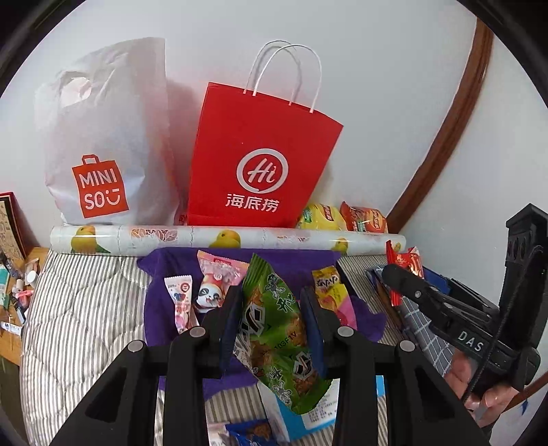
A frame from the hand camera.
camera range to the red paper bag @ (260,165) (centimetres): 32.2
depth at the green snack packet @ (274,329) (centimetres): 9.8
proximity winner point (151,244) vs the purple cloth @ (161,309): purple cloth @ (161,309)
the green snack packet @ (274,329) ↔ the purple cloth @ (161,309) distance (centimetres): 19.3
point (184,172)/point (94,281) closer to camera: point (94,281)
point (188,289) or point (253,289) in front: point (253,289)
viewer distance to point (153,376) (centimetres): 5.9
estimated 3D distance, point (151,244) to the red paper bag @ (260,165) (centimetres): 21.4
